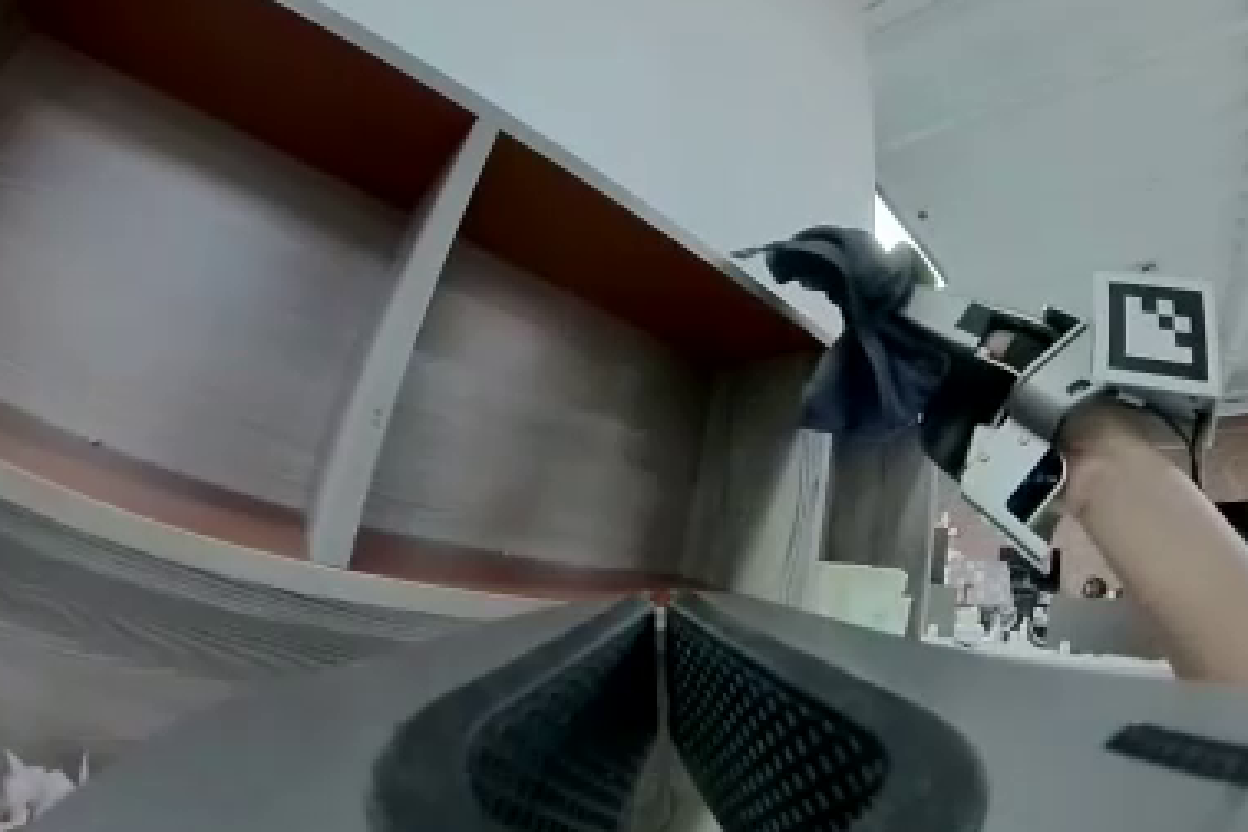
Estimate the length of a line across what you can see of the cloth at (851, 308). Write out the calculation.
True size: about 14.8 cm
Edge pixels: (821, 226), (896, 431)
Apparent size = sqrt((896 - 821)^2 + (431 - 226)^2) = 218 px
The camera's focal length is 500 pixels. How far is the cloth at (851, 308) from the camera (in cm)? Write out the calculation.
Depth = focal length * true size / apparent size = 500 * 14.8 / 218 = 33.9 cm
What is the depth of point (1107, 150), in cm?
177.8
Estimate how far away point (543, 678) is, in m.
0.070
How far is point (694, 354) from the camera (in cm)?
47.0
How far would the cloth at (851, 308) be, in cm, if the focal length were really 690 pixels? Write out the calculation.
Depth = focal length * true size / apparent size = 690 * 14.8 / 218 = 46.8 cm
